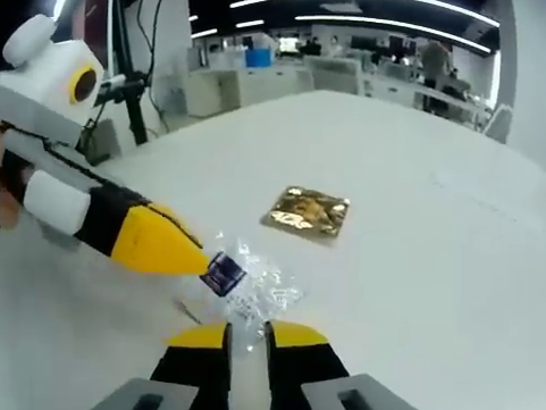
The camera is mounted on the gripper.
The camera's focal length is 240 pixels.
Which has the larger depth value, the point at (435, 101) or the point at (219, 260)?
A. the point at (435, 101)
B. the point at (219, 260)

A. the point at (435, 101)

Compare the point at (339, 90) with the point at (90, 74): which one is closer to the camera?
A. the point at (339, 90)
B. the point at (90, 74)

B. the point at (90, 74)

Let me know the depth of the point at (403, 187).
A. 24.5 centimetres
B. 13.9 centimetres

A. 24.5 centimetres

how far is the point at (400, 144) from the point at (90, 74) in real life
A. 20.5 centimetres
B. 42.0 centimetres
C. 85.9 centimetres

B. 42.0 centimetres

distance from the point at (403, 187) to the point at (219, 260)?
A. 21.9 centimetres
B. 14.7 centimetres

A. 21.9 centimetres

